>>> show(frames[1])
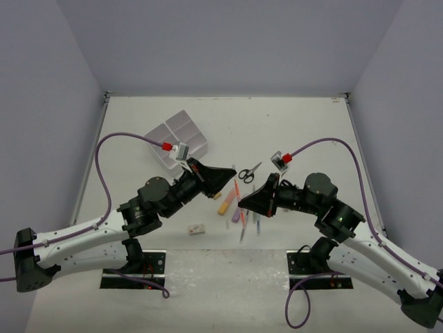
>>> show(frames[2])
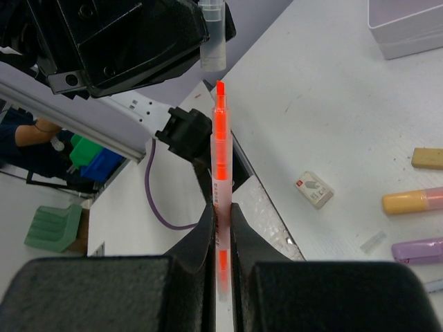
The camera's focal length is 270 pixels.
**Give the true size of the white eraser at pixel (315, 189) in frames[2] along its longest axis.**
55 millimetres.

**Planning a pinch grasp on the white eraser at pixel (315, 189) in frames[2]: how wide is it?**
33 millimetres.

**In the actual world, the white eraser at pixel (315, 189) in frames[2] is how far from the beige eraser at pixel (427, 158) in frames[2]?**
139 millimetres.

